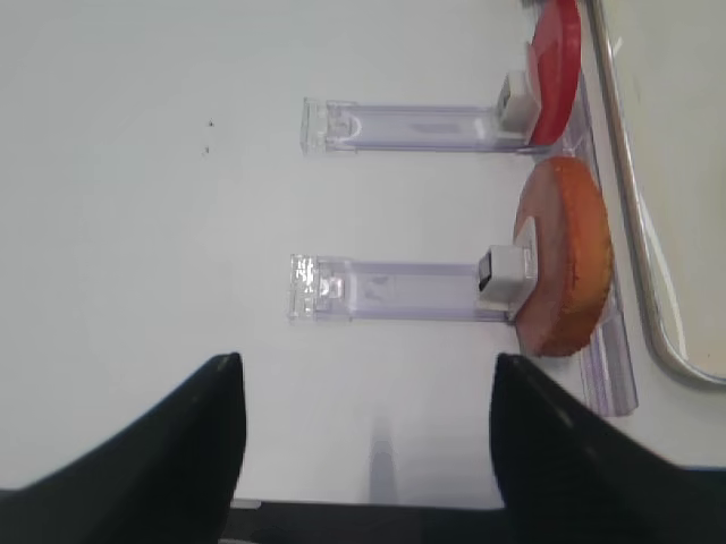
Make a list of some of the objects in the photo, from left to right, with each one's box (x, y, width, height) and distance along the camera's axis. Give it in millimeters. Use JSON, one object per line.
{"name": "clear plastic rail", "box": [289, 255, 217, 67], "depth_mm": 324}
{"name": "clear plastic rail", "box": [301, 99, 231, 55], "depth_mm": 371}
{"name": "white plastic block", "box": [479, 218, 59, 103], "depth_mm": 279}
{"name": "white plastic block", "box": [496, 44, 45, 97], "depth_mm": 333}
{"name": "orange round disc", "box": [514, 158, 99, 198], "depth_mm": 232}
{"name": "red round disc", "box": [530, 0, 51, 145], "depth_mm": 307}
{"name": "clear plastic rail", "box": [548, 76, 91, 340], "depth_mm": 300}
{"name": "metal-rimmed tray", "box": [586, 0, 140, 385], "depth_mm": 364}

